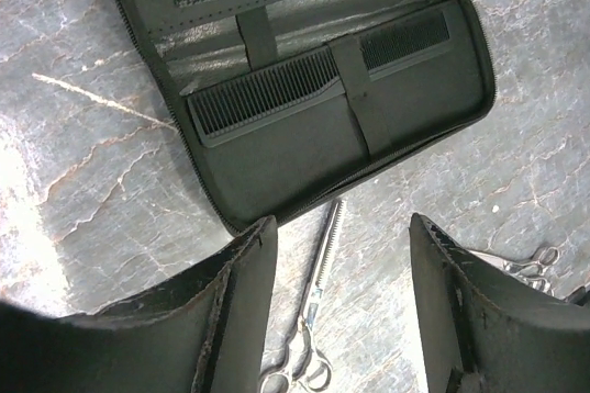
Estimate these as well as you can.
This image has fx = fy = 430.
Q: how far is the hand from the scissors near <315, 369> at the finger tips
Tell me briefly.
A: Distance from the fingertips to the scissors near <315, 369>: 209 mm.
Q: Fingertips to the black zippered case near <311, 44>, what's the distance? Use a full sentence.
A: The black zippered case near <311, 44> is located 145 mm from the end effector's fingertips.
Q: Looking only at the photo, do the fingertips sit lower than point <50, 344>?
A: No.
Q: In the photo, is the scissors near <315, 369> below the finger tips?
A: Yes.
